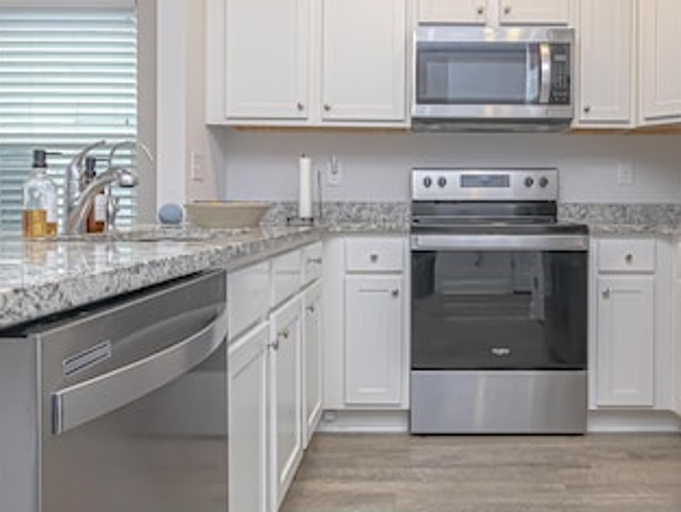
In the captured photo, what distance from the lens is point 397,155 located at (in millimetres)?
3553

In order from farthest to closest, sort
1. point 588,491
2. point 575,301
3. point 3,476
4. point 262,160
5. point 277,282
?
1. point 262,160
2. point 575,301
3. point 588,491
4. point 277,282
5. point 3,476

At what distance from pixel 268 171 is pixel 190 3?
36.3 inches

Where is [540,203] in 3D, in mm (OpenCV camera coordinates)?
(988, -259, 3414)

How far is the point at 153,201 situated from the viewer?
3797 millimetres

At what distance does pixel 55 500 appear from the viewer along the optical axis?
2.47 feet

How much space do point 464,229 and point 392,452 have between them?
0.94m

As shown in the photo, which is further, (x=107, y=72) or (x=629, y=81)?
(x=107, y=72)

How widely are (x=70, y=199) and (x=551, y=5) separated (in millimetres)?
2191

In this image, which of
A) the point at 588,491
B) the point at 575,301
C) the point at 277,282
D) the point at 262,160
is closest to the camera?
the point at 277,282

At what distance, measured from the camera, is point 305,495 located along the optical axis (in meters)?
2.45

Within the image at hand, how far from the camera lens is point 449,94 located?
3.08m

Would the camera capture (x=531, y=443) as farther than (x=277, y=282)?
Yes

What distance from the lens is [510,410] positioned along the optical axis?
9.75 ft

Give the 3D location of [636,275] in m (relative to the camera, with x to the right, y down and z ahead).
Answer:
(1.27, 0.08, 2.96)

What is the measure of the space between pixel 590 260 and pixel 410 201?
97 centimetres

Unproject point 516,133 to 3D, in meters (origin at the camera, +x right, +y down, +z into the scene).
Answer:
(0.88, -0.60, 3.43)

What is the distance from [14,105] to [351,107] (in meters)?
1.83

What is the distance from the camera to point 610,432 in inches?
120

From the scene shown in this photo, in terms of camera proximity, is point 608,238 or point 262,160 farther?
point 262,160

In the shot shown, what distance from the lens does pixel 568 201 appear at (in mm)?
3470

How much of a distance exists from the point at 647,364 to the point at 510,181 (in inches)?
41.5

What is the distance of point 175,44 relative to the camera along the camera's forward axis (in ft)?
9.83
